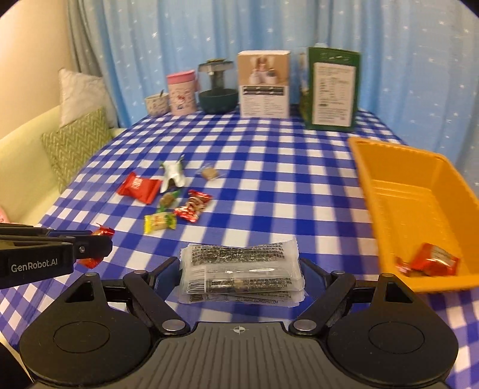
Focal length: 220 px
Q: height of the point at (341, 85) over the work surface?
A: 11.9 cm
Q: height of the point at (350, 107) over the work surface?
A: 6.7 cm
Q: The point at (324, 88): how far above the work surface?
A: 10.6 cm
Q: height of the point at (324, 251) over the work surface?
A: 0.0 cm
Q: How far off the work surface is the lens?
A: 20.8 cm
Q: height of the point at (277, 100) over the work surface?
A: 4.9 cm
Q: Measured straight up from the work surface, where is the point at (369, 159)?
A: 3.6 cm
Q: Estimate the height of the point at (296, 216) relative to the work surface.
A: 0.0 cm
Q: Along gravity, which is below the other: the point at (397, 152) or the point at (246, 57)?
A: The point at (397, 152)
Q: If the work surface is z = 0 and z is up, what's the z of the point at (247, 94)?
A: 6.2 cm
